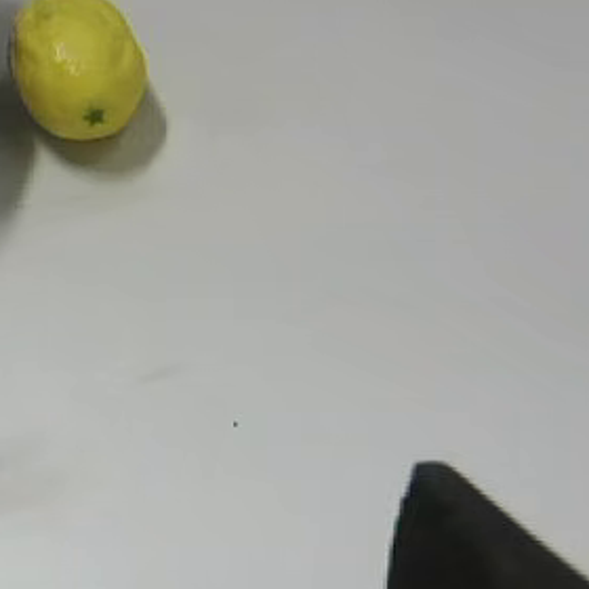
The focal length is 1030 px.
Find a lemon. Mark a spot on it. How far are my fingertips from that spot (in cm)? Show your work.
Where the fingertips would meet: at (160, 557), depth ≈ 12.1 cm
Lemon: at (78, 64), depth ≈ 47.3 cm
Ahead = object depth - fingertip depth = 47.3 - 12.1 = 35.2 cm
Right of the fingertips ≈ -4.1 cm
Down from the fingertips ≈ -15.2 cm
Straight-line distance = √(ahead² + right² + down²) = √(35.2² + (-4.1)² + (-15.2)²) = 38.6 cm
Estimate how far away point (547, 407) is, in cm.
39.8
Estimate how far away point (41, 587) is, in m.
0.377
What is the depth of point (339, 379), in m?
0.416
